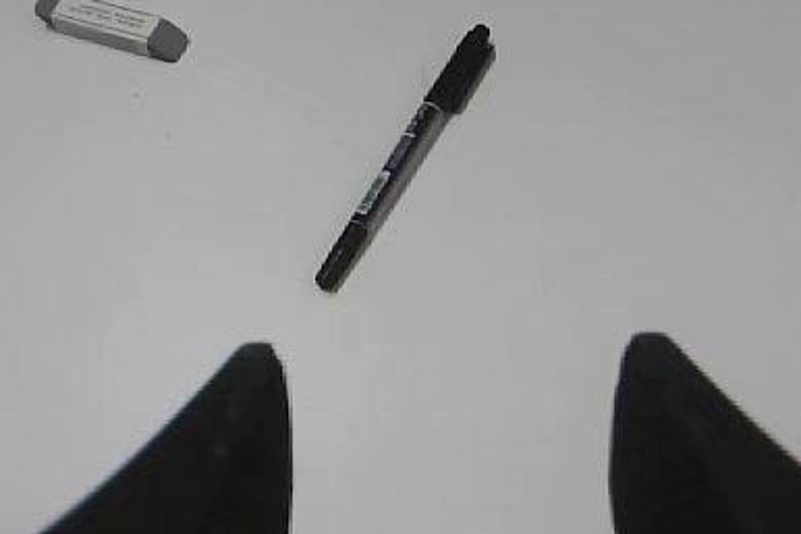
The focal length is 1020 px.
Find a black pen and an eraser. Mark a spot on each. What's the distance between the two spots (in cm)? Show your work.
Black pen: at (459, 77), depth ≈ 42.8 cm
Eraser: at (73, 15), depth ≈ 44.0 cm
Offset across the image ≈ 16.8 cm
Depth offset = 44.0 − 42.8 = 1.2 cm
Total distance = √(offset across the image² + depth offset²) = √(16.8² + 1.2²) = 16.8 cm
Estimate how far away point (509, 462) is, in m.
0.35
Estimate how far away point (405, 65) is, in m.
0.44
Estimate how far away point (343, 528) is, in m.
0.34
